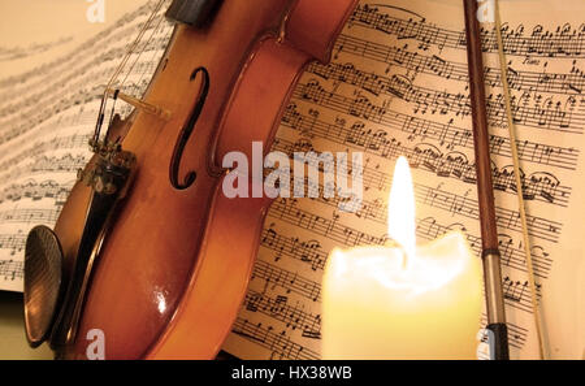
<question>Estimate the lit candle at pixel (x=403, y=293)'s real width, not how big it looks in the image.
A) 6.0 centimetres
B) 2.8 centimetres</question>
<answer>A)</answer>
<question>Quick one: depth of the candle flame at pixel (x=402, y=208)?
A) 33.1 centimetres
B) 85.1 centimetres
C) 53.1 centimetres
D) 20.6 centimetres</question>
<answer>A)</answer>
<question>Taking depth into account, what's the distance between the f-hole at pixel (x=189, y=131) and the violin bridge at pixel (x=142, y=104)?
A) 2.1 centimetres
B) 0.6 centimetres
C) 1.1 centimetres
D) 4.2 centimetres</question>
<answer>D)</answer>
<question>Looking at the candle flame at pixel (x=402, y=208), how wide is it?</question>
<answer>1.1 centimetres.</answer>
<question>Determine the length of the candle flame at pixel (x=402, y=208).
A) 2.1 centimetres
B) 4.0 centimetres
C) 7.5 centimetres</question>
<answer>B)</answer>
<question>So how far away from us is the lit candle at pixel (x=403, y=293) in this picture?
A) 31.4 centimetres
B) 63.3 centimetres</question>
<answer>A)</answer>
